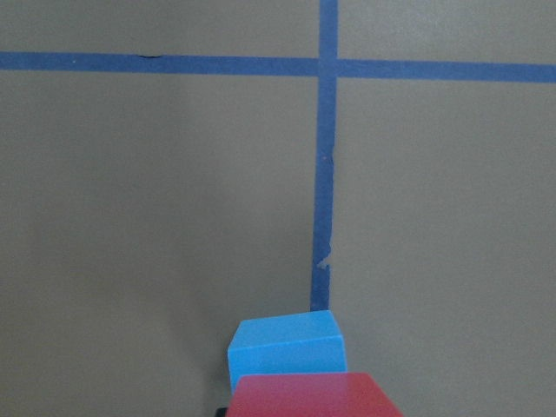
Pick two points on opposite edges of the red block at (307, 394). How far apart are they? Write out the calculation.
True span ≈ 5.2 cm
Edge pixels: (234, 394), (386, 394)
Apparent span = 386 - 234 = 152 px
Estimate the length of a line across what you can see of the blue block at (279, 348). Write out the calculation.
True span ≈ 4.8 cm
Edge pixels: (228, 358), (342, 337)
Apparent span = √((342 - 228)² + (358 - 337)²) = 116 px
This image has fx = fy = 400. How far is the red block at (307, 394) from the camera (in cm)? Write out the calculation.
Depth = focal length · true span / apparent span = 400 · 5.2 / 152 = 13.7 cm
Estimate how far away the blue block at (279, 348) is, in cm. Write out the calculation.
Depth = focal length · true span / apparent span = 400 · 4.8 / 116 = 16.6 cm
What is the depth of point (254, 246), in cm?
21.7
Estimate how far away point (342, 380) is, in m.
0.146
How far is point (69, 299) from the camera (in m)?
0.218
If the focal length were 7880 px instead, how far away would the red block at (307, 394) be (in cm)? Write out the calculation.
Depth = focal length · true span / apparent span = 7880 · 5.2 / 152 = 269.6 cm
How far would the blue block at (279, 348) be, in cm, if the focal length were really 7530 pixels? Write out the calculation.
Depth = focal length · true span / apparent span = 7530 · 4.8 / 116 = 311.6 cm
